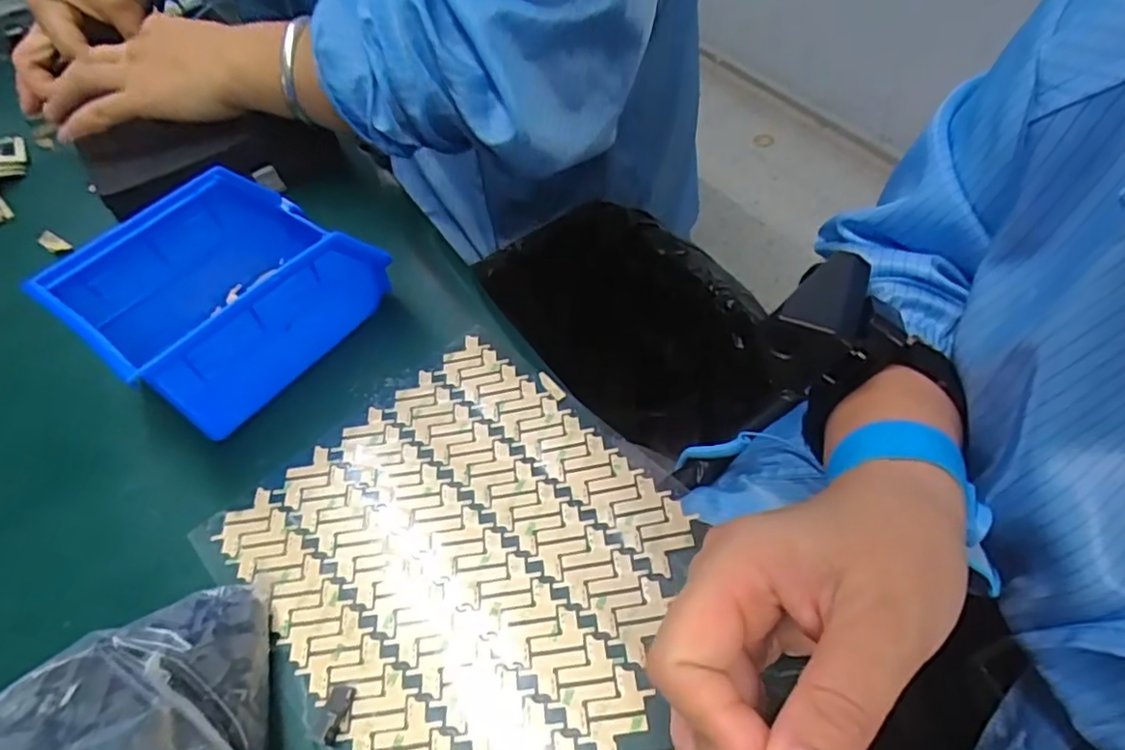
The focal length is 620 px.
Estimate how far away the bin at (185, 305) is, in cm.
34.4
